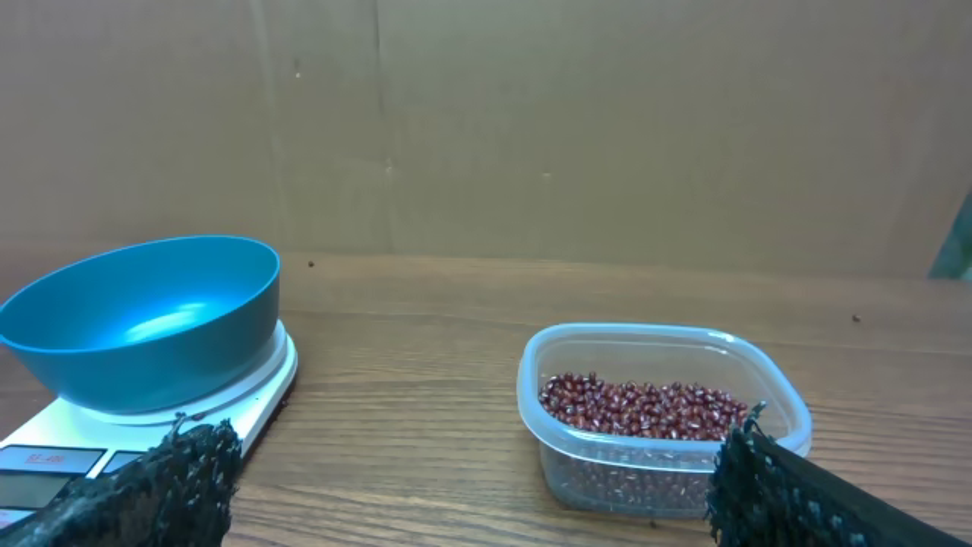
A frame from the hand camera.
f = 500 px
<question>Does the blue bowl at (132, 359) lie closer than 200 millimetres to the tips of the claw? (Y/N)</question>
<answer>N</answer>
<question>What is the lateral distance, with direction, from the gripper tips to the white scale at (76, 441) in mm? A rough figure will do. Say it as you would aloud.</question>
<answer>left: two hundred sixty-one millimetres</answer>
